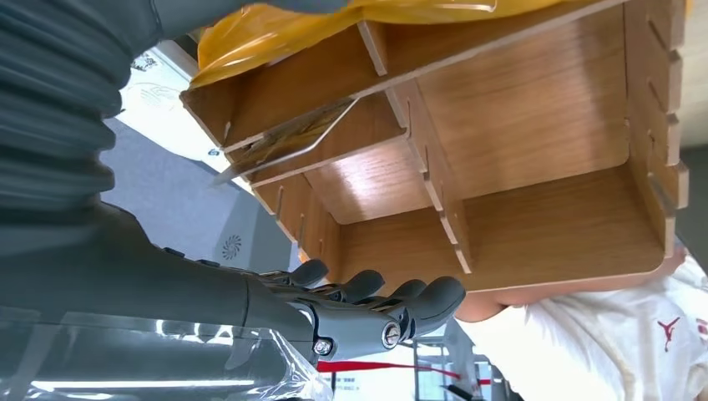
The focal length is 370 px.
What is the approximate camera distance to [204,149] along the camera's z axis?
0.293m

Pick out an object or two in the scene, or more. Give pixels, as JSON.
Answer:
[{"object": "thin card", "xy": [285, 146]}]
